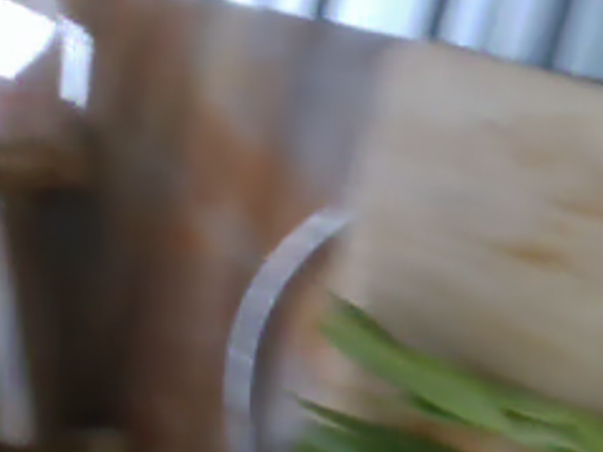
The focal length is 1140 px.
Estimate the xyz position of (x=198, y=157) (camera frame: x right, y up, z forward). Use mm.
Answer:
(-37, 24, 407)

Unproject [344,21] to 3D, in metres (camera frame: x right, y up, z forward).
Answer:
(0.015, 0.071, 0.395)

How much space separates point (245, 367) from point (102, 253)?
6.7cm

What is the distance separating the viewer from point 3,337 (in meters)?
0.426

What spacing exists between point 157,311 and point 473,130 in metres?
0.132

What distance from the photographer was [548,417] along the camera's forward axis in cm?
34.8

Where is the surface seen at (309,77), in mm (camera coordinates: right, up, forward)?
(3, 52, 397)

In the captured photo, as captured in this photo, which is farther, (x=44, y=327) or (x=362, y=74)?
(x=44, y=327)

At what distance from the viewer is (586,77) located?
0.380 m

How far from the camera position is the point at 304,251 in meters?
0.398

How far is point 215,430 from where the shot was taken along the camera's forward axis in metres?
0.411

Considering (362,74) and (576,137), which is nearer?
(576,137)

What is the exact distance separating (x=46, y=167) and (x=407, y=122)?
129mm

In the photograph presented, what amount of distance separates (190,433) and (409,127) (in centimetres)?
13.8

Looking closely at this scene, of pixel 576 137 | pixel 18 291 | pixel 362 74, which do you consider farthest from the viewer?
pixel 18 291

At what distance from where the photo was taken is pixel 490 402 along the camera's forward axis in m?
0.350

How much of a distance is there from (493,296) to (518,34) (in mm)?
89

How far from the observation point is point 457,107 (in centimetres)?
37.0

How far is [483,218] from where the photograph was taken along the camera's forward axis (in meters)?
0.370

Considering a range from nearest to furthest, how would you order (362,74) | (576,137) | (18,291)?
(576,137)
(362,74)
(18,291)

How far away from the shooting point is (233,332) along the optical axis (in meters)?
0.407

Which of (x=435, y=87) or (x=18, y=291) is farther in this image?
(x=18, y=291)

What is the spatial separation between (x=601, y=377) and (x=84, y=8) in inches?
8.69
